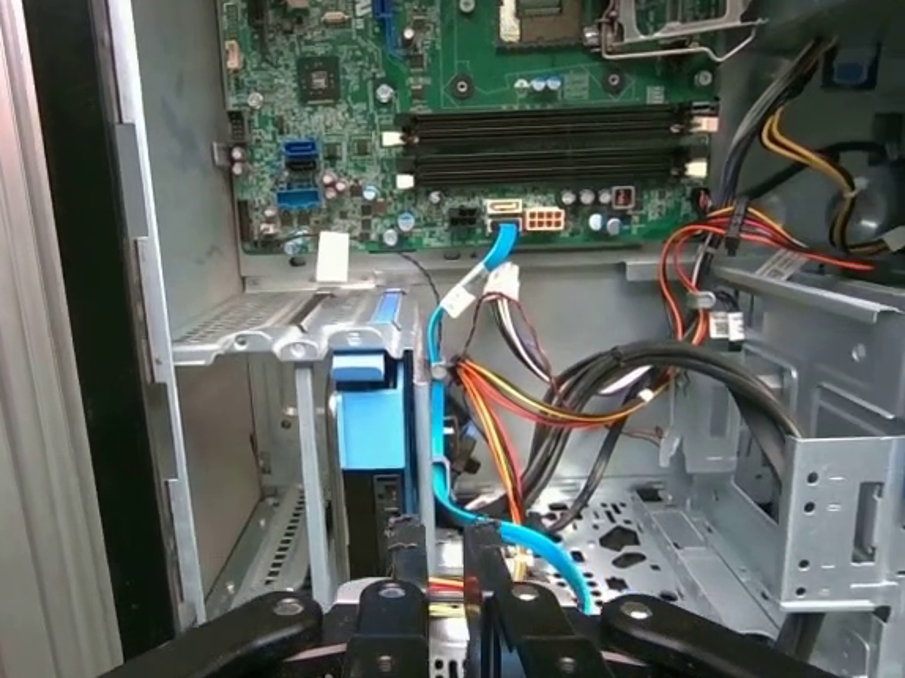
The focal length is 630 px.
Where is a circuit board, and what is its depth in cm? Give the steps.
Location: (380, 27)
Edge pixels: (228, 93), (714, 87)
Size in the image = sqrt((714 - 228)^2 + (93 - 87)^2) = 486 px
Actual size ≈ 24.7 cm
Distance = focal length * actual size / size in the image = 630 * 24.7 / 486 = 32.0 cm
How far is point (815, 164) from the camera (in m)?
0.27
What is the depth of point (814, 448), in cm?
19.3
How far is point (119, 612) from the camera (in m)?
0.20
